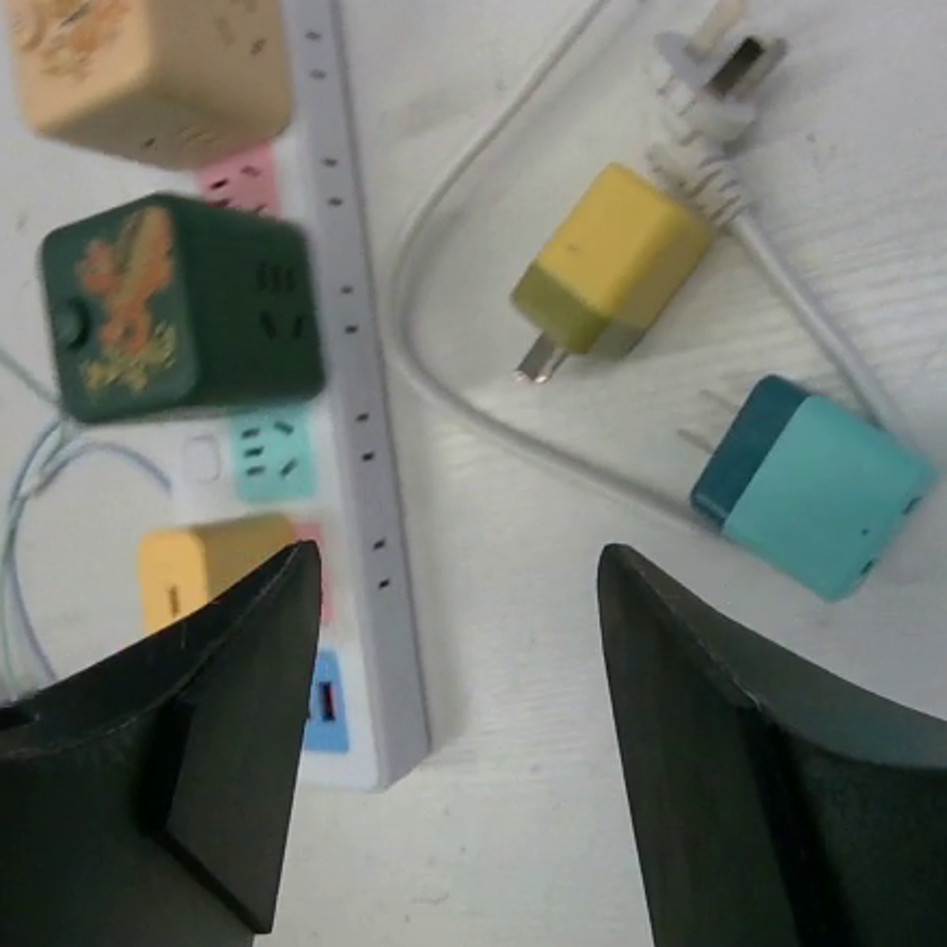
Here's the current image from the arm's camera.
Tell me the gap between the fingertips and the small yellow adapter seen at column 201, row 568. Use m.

0.118 metres

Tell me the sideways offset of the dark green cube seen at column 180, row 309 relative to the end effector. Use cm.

7.0 centimetres to the left

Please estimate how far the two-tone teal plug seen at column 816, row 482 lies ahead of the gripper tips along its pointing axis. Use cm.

4.4 centimetres

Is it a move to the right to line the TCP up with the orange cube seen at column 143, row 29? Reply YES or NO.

NO

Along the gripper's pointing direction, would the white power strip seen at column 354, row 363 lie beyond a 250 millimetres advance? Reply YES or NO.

NO

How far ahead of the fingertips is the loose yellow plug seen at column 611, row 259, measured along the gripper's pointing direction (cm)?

9.3 centimetres

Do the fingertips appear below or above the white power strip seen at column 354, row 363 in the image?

below

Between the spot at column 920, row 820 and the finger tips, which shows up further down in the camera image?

the spot at column 920, row 820

